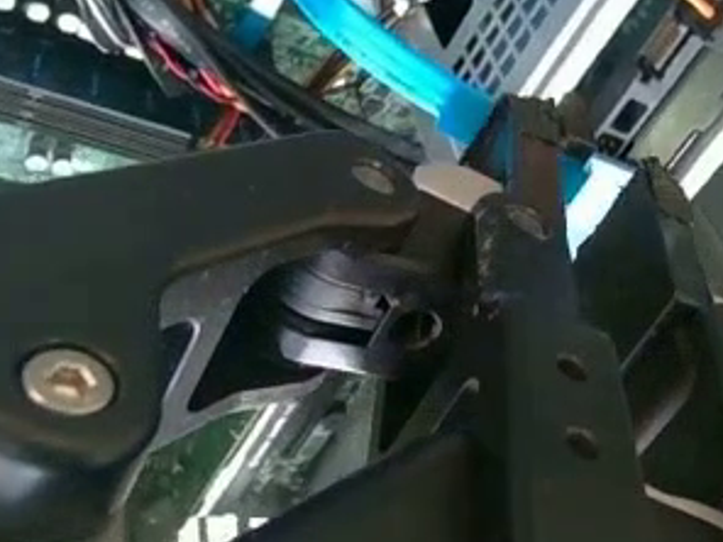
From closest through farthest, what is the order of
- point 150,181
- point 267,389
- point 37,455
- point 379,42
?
point 37,455, point 150,181, point 267,389, point 379,42

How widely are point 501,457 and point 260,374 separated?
0.145 feet

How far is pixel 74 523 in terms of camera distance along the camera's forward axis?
73 millimetres

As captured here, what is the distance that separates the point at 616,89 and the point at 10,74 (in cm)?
17.8

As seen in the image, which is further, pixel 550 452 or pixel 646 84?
pixel 646 84

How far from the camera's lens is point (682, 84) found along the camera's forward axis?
0.189 metres

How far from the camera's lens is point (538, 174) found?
128 mm

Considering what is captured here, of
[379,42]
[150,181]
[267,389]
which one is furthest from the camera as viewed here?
[379,42]

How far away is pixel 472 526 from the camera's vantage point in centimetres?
7.7

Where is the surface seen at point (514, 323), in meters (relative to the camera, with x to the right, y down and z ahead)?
(0.015, 0.005, 0.091)

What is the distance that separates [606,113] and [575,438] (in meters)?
0.123

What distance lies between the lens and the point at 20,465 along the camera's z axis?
69mm

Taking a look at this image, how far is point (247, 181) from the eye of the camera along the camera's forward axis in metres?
0.101

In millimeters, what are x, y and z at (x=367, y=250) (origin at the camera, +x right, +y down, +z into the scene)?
(1, -2, 110)

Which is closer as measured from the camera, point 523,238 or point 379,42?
point 523,238

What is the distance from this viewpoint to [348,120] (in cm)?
27.0

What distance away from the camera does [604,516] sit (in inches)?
2.89

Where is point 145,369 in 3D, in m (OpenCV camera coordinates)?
(-0.016, 0.007, 0.078)

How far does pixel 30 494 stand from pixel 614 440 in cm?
4.5

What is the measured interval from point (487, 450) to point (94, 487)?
3.1cm

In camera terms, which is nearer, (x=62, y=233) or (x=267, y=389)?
(x=62, y=233)

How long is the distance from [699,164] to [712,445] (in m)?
0.114

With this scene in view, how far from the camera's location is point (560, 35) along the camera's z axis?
0.640 ft
